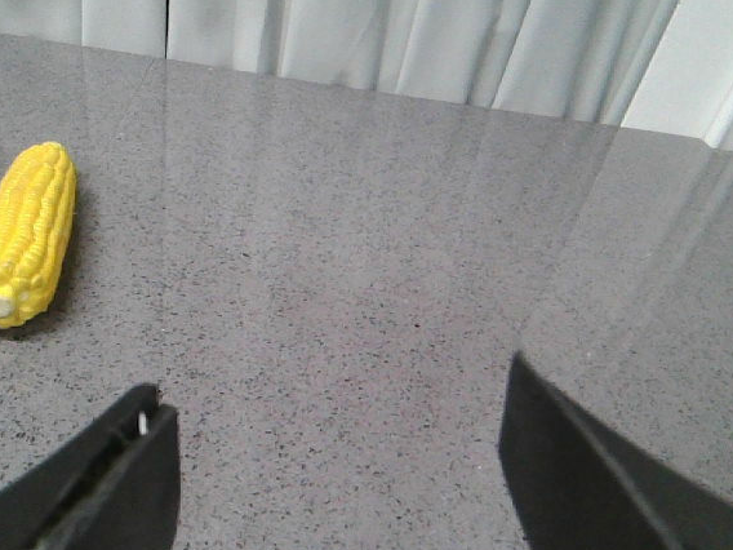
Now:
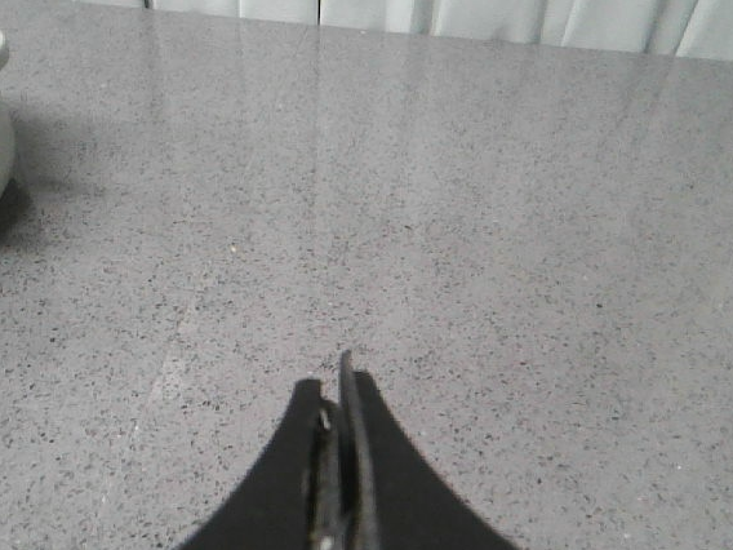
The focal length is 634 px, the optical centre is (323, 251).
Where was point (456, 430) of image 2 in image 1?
[281, 446]
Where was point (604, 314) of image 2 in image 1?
[421, 333]
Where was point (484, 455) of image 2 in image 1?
[306, 468]
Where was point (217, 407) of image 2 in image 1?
[32, 438]
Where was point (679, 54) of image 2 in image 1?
[494, 107]
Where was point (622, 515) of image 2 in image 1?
[428, 514]
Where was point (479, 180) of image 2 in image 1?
[316, 211]
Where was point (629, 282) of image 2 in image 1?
[443, 304]
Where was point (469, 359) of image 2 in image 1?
[297, 378]
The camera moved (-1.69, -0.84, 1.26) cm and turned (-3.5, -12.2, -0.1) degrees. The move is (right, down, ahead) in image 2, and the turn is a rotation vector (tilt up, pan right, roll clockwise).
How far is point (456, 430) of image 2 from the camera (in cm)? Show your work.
Same point in image 1: (281, 446)
Lens distortion: small
Corrected for the turn = (281, 446) rotated by (3.5, 12.2, 0.1) degrees = (416, 406)
Shift in x = 416 - 456 = -40 px
Pixels from centre = 416 - 323 = 93 px
Depth = (focal length * move right - pixels from centre * move ahead) / shift = (634 * (-1.69) - 93 * 1.26) / (-40) = (-1071.46 - 117.18) / (-40) = -1188.64 / (-40) = 29.7 cm
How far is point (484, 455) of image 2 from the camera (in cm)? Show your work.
Same point in image 1: (306, 468)
Lens distortion: small
Corrected for the turn = (306, 468) rotated by (3.5, 12.2, 0.1) degrees = (441, 429)
Shift in x = 441 - 484 = -43 px
Pixels from centre = 441 - 323 = 118 px
Depth = (focal length * move right - pixels from centre * move ahead) / shift = (634 * (-1.69) - 118 * 1.26) / (-43) = (-1071.46 - 148.68) / (-43) = -1220.14 / (-43) = 28.4 cm
